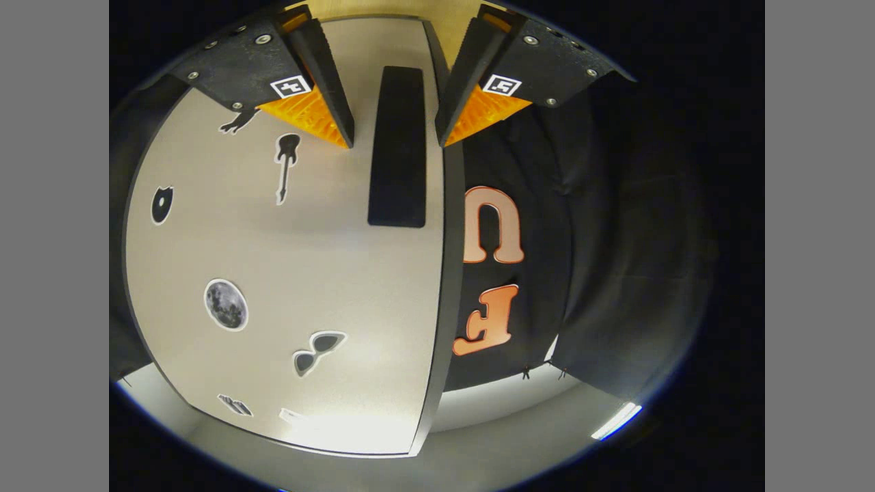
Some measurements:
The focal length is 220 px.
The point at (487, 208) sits 88 cm from the camera.
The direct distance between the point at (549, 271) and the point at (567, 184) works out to 52 cm.
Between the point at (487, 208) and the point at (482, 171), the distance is 18 cm.
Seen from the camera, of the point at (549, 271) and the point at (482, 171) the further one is the point at (549, 271).
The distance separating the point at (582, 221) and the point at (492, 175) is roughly 59 cm.
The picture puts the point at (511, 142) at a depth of 89 cm.
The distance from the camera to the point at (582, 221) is 101 cm.
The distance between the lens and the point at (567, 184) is 99 cm.
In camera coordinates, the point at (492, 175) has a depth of 90 cm.
